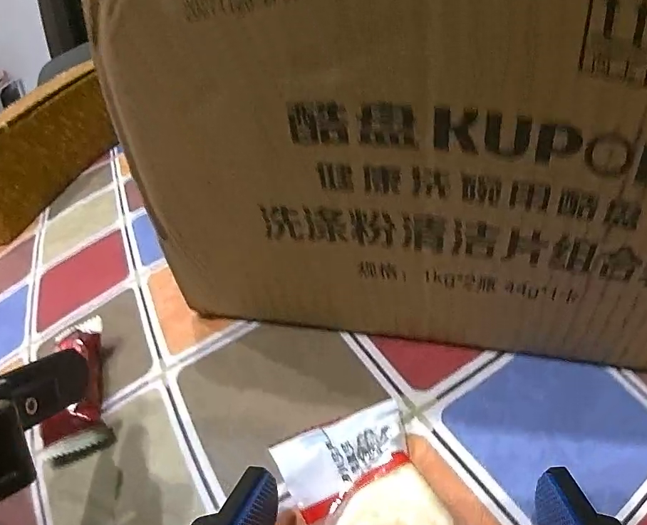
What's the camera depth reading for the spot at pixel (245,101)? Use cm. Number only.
11.3

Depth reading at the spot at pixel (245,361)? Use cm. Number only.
16.9

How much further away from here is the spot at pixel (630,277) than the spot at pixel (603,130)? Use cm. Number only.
2.3

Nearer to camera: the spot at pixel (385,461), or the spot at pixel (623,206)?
spot at pixel (623,206)

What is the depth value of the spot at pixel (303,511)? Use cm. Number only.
11.0

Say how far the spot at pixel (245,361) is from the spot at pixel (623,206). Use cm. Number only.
14.2

